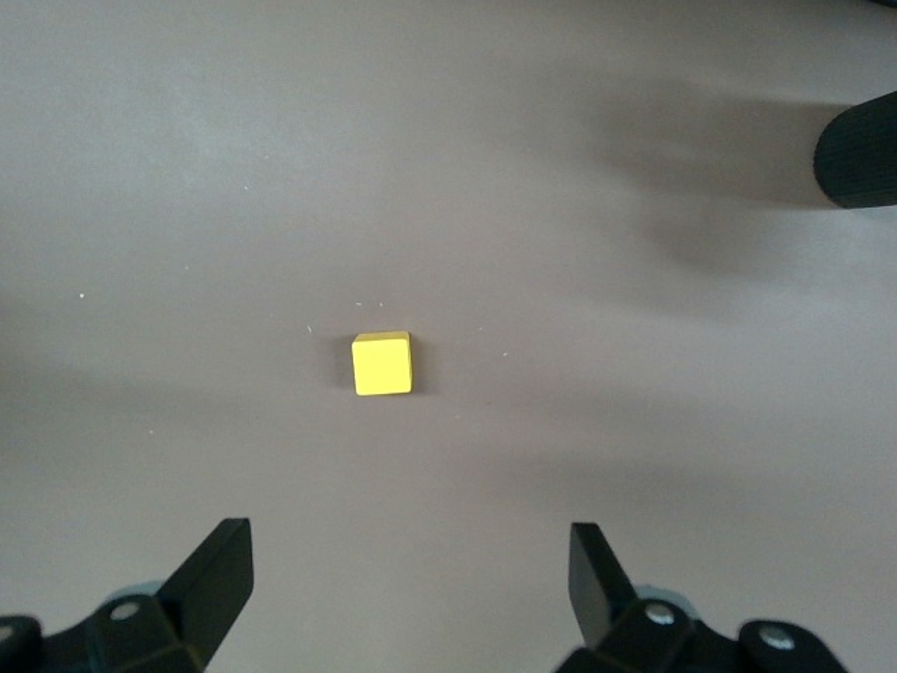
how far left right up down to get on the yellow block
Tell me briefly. 1.9 in left and 0.3 in up, then it's aligned.
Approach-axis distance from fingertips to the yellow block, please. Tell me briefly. Something like 12.7 in.
